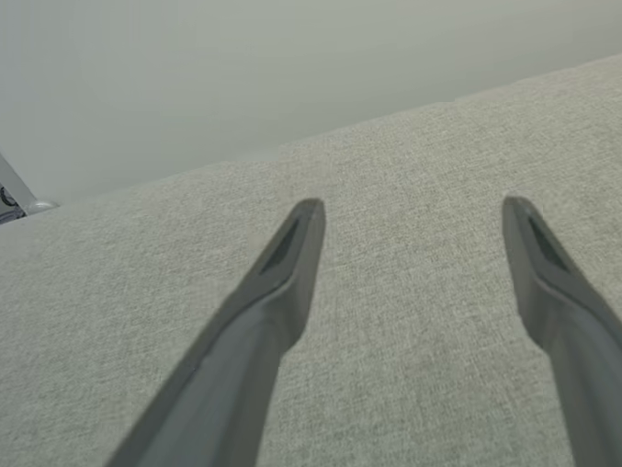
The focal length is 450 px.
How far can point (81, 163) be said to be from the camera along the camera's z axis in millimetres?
635

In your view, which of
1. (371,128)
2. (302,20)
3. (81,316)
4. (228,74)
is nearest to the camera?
(81,316)

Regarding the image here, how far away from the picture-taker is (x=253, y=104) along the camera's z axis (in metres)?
0.563

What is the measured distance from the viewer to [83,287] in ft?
0.842

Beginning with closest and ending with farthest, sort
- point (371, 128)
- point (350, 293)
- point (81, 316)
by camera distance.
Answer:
point (350, 293)
point (81, 316)
point (371, 128)

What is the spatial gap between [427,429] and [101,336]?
0.152 metres

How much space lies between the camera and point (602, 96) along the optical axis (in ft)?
0.833

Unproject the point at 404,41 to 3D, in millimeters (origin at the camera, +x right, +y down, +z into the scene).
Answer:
(109, -227, 499)

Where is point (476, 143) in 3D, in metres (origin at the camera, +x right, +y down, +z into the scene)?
(0.098, -0.053, 0.251)

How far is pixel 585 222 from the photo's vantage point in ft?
0.576

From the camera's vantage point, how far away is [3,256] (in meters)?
0.323

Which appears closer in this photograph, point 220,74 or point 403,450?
point 403,450

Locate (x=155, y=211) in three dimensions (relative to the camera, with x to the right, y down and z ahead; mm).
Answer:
(-95, -15, 303)

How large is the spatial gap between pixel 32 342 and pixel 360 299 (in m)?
0.156

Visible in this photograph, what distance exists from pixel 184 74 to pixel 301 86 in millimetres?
137

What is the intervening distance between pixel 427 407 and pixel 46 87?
592 millimetres

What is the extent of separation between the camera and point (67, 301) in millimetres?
251

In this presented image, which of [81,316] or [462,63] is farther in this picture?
[462,63]

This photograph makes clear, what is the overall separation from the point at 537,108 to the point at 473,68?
0.280 m

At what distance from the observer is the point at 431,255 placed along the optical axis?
0.626ft

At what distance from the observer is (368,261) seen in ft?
0.660

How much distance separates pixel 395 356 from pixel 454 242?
6.0 centimetres

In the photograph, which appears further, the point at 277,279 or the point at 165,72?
the point at 165,72
